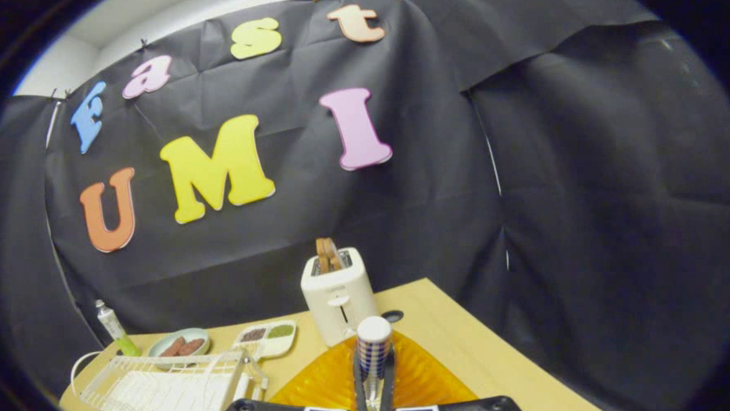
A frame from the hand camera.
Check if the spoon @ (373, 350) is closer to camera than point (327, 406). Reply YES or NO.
NO
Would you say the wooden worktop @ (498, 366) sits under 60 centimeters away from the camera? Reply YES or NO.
YES
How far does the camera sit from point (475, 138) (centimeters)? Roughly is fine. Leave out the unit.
86
